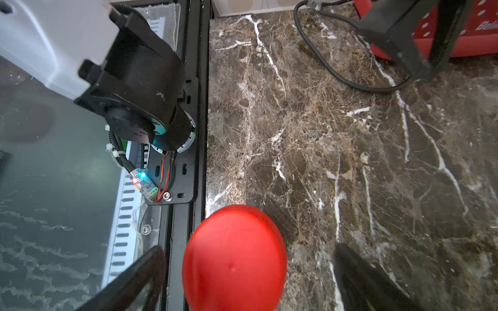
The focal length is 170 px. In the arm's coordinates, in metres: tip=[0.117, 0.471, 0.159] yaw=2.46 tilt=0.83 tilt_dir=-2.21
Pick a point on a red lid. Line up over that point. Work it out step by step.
Red lid: at (235, 258)
Going straight down, the gripper lands at: (250, 250)
Error right in the image: about -0.009 m
Error up in the image: about -0.003 m
Image right, in the arm's axes = (cos(yaw), sin(yaw)) = (cos(2.46), sin(2.46)) = (-0.777, 0.630)
Image up, in the arm's axes = (-sin(yaw), cos(yaw)) = (-0.630, -0.777)
Move = error right * image right + error up * image up = -0.009 * (-0.777, 0.630) + (-0.003) * (-0.630, -0.777) = (0.009, -0.003) m
Target = tip + move = (0.117, 0.471) + (0.009, -0.003) = (0.126, 0.468) m
Length of the move = sqrt(0.009^2 + (-0.003)^2) = 0.009 m
Already lined up (within 0.02 m)? 0.009 < 0.02, so yes
